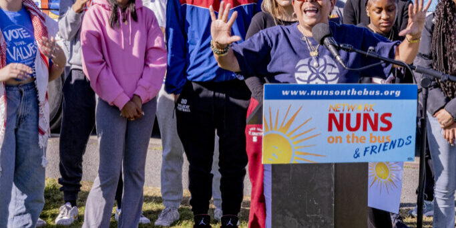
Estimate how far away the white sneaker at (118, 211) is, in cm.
513.3
